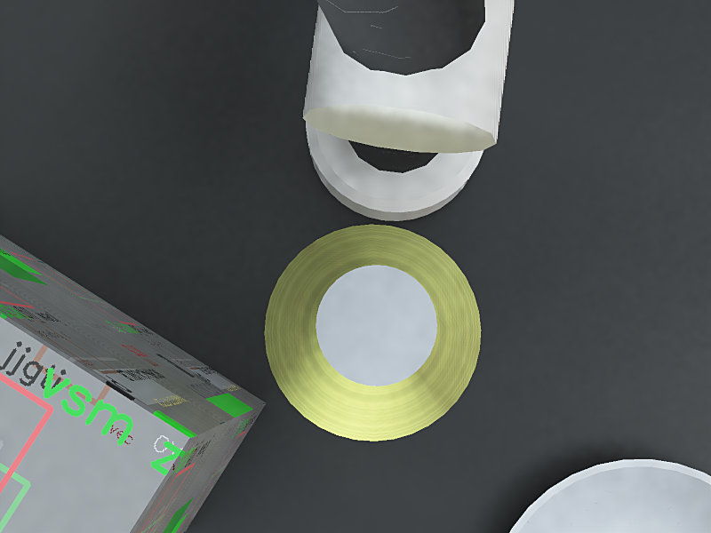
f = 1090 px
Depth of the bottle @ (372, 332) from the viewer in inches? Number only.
10.6
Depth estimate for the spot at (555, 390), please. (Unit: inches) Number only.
18.2
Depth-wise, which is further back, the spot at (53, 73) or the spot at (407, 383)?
spot at (53, 73)
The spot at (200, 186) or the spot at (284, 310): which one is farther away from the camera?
spot at (200, 186)
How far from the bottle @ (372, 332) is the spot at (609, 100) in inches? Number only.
9.7
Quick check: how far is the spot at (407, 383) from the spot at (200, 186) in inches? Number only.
7.9
